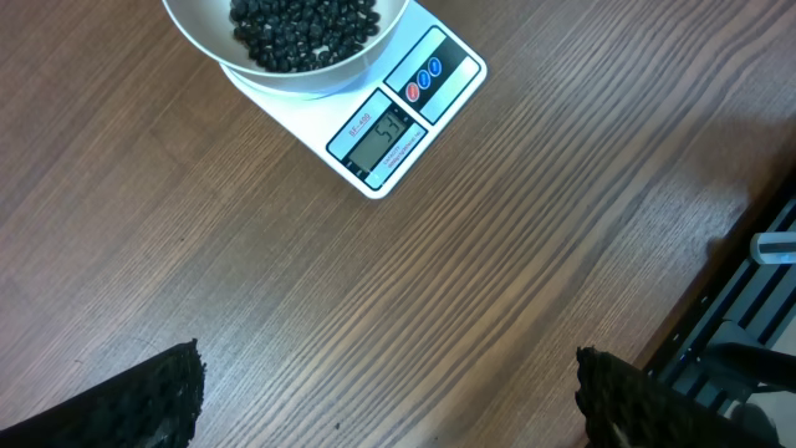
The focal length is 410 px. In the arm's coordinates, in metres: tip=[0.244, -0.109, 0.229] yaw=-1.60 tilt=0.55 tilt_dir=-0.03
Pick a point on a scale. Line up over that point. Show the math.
Scale: at (398, 125)
Going straight down, the gripper lands at: (399, 294)
Offset right in the image ~ -0.002 m
Offset up in the image ~ 0.137 m
Image right, in the arm's axes = (cos(yaw), sin(yaw)) = (cos(-1.60), sin(-1.60)) = (-0.029, -1.000)
Image up, in the arm's axes = (-sin(yaw), cos(yaw)) = (1.000, -0.029)
Move = offset right * image right + offset up * image up = -0.002 * (-0.029, -1.000) + 0.137 * (1.000, -0.029) = (0.137, -0.002) m
Goal = tip + move = (0.244, -0.109) + (0.137, -0.002) = (0.381, -0.111) m
Distance to move = sqrt(0.137**2 + (-0.002)**2) = 0.137 m
Lined up to begin with (within 0.02 m)? 0.137 >= 0.02, so no
